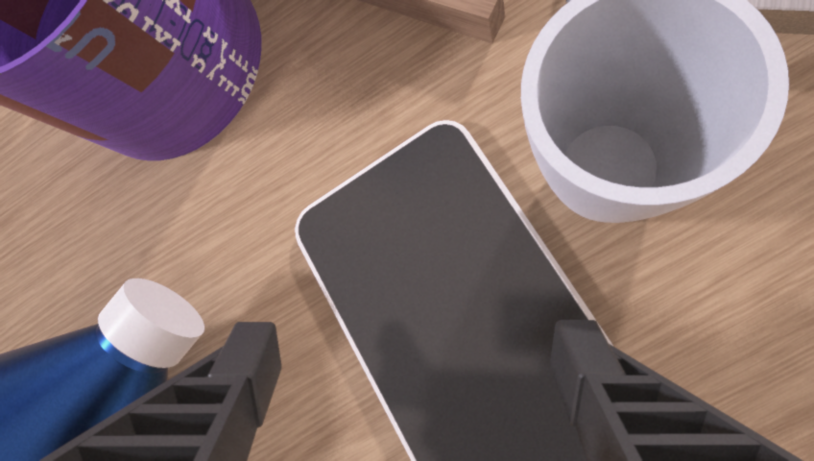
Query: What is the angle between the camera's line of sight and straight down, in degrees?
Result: 17 degrees
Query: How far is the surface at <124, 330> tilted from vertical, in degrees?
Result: 78 degrees
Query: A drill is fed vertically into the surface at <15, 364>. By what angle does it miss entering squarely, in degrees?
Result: 47 degrees
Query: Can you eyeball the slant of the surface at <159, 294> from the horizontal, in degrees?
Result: 90 degrees
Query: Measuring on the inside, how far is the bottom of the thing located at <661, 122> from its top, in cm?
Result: 6.4 centimetres
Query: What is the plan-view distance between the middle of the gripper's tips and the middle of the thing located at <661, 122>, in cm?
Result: 7.8 centimetres
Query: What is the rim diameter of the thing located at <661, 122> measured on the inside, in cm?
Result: 4.6 centimetres
